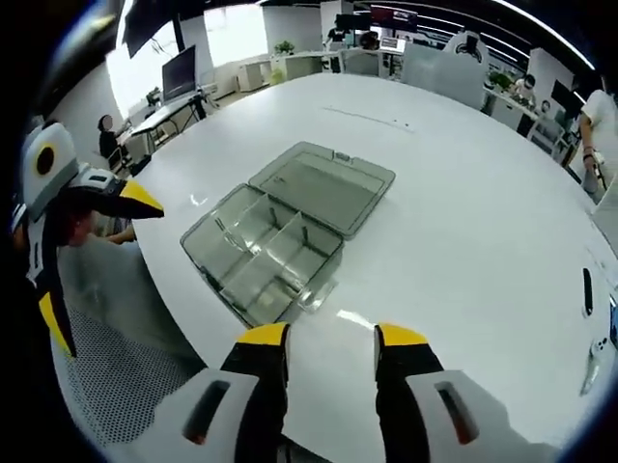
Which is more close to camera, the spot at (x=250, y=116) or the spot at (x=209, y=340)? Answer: spot at (x=209, y=340)
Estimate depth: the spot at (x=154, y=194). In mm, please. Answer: 350
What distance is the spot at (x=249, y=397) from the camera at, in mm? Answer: 47
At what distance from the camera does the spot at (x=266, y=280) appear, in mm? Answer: 213
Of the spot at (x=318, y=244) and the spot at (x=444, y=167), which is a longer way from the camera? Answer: spot at (x=444, y=167)
